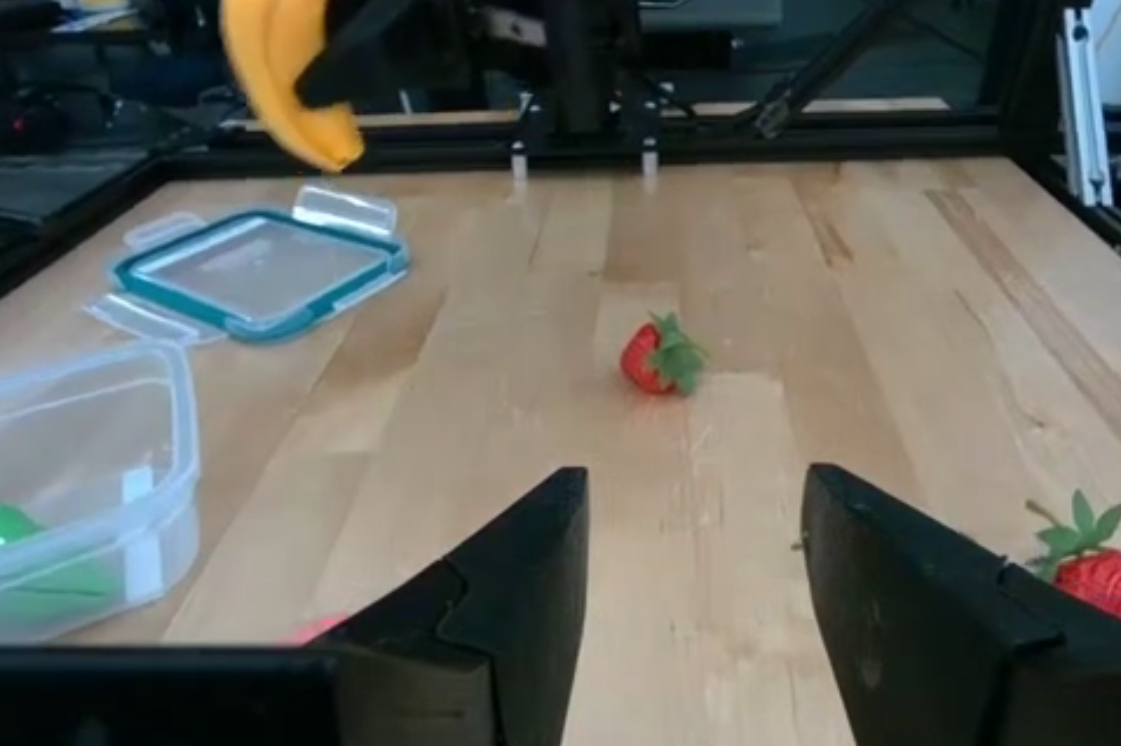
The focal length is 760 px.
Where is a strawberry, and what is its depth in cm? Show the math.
Location: (660, 355)
Edges: (636, 331), (693, 388)
Span in the image = sqrt((693 - 636)**2 + (388 - 331)**2) = 81 px
Real span ~ 3.8 cm
Depth = focal length * real span / span in the image = 760 * 3.8 / 81 = 35.7 cm
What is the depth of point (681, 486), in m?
0.32
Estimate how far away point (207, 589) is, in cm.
27.9
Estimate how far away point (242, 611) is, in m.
0.27
